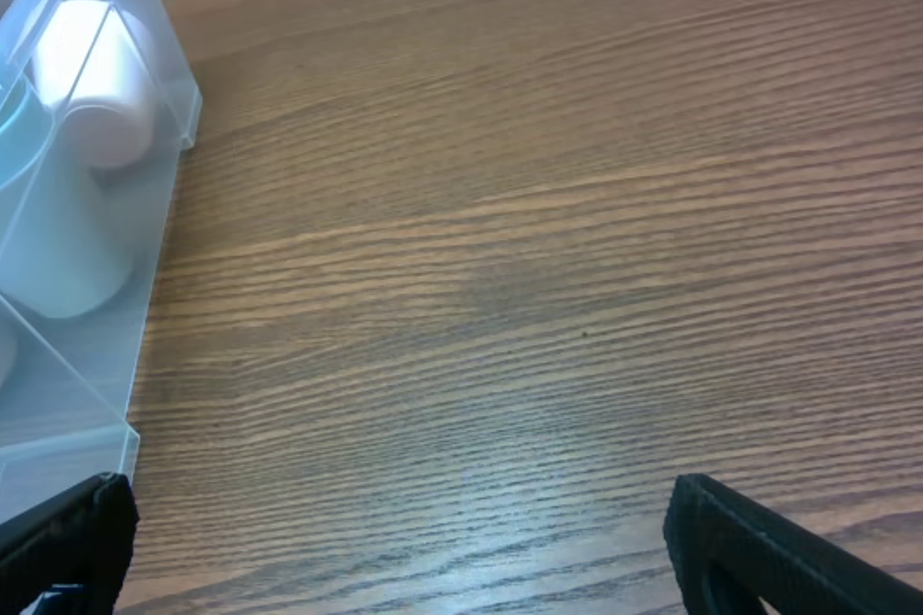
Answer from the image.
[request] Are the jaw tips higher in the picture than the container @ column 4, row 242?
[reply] no
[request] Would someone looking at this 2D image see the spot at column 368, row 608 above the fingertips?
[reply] no
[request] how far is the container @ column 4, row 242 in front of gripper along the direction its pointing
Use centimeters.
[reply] 10.9 cm
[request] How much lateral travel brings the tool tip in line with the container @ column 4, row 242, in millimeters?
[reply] left: 134 mm
